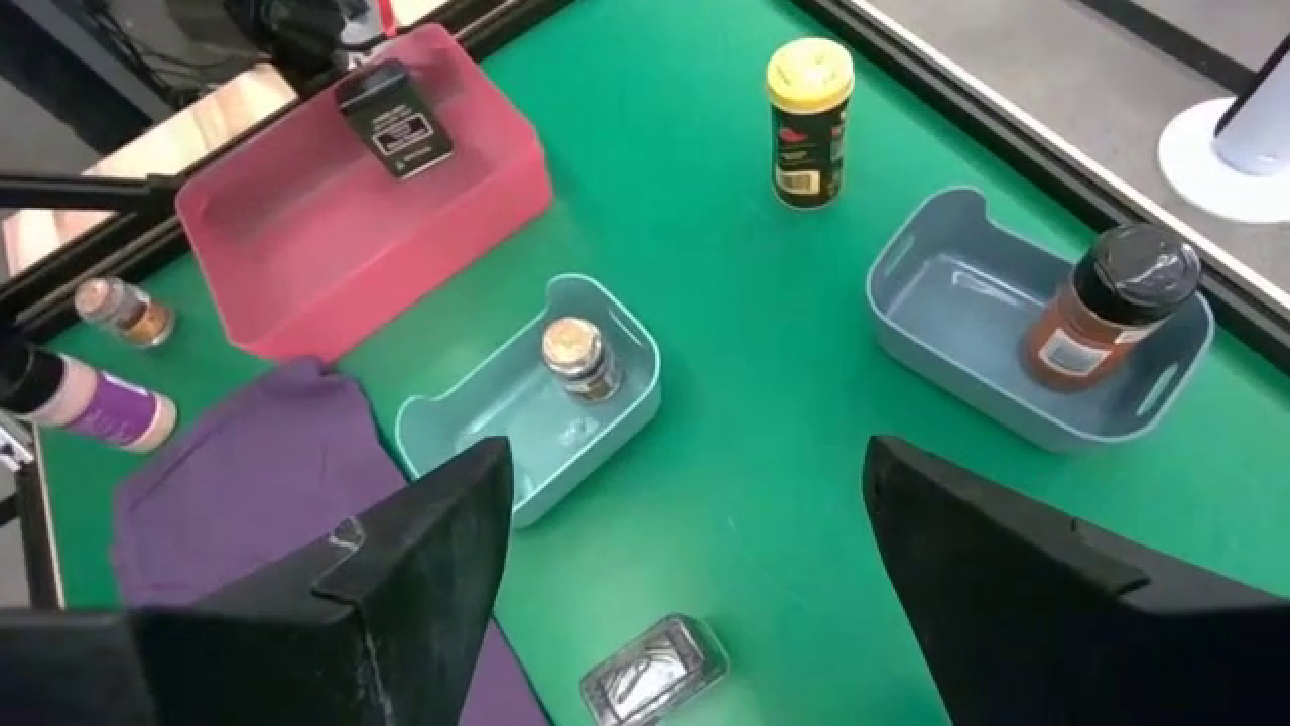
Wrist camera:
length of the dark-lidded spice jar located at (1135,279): 10.3 cm
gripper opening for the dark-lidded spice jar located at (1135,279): 4.6 cm
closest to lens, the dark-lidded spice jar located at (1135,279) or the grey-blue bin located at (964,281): the dark-lidded spice jar
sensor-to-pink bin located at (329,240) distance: 54.9 cm
